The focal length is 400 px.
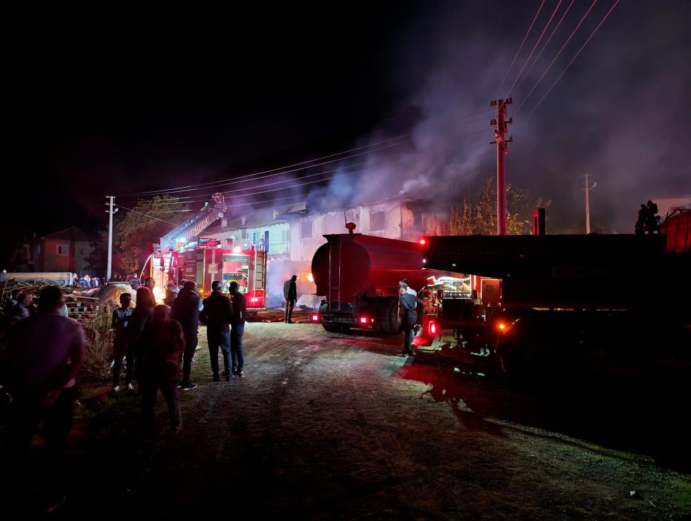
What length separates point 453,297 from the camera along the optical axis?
10078 mm

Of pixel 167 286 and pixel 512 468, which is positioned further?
pixel 167 286

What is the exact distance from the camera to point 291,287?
1691 centimetres

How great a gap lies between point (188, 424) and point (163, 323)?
4.87 feet

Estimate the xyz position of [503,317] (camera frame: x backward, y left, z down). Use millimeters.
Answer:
(-8203, -3224, 1164)

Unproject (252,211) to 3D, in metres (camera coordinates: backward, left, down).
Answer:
(-47.94, 11.09, -5.81)

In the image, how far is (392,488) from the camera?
3.81 meters

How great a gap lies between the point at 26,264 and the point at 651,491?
2861 inches

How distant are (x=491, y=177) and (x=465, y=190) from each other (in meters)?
2.43

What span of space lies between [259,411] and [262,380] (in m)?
1.88

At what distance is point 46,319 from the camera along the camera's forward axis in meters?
3.56

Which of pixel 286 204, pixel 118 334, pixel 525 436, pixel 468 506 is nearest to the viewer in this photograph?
pixel 468 506

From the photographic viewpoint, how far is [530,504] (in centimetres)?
359

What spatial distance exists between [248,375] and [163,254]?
1524 cm

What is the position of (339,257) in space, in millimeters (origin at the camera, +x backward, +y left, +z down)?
(-13539, 198, -105)

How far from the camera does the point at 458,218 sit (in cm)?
2550

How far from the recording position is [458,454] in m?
4.63

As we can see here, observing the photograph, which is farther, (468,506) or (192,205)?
(192,205)

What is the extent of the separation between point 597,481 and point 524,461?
2.28 feet

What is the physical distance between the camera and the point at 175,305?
277 inches

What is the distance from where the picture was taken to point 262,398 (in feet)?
22.0

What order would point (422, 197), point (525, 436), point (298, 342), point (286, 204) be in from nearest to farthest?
point (525, 436), point (298, 342), point (422, 197), point (286, 204)

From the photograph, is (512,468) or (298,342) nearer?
(512,468)
